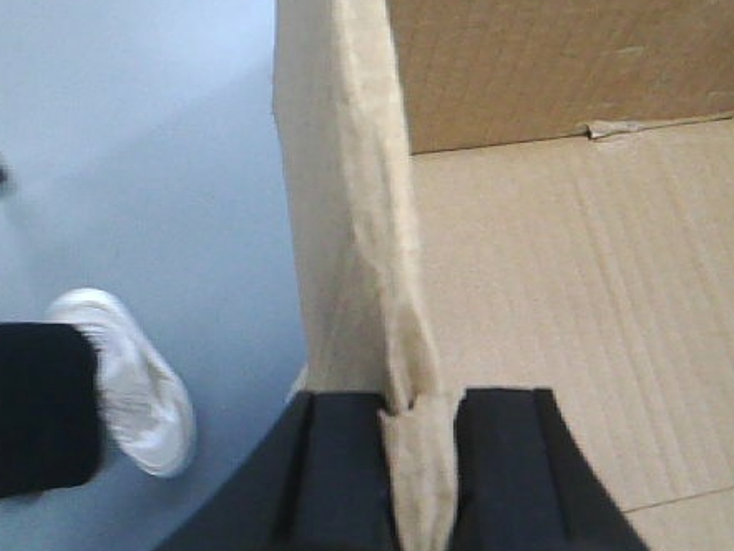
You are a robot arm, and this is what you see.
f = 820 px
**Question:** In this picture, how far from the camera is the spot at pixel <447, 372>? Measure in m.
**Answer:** 0.312

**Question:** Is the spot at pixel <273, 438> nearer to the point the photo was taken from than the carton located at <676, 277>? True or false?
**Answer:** true

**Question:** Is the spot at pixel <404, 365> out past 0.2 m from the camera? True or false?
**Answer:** false

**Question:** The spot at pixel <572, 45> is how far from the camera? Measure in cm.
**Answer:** 29.0

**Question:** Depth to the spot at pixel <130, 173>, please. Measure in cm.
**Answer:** 101.6

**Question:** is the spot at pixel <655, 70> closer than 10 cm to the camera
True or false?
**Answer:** false

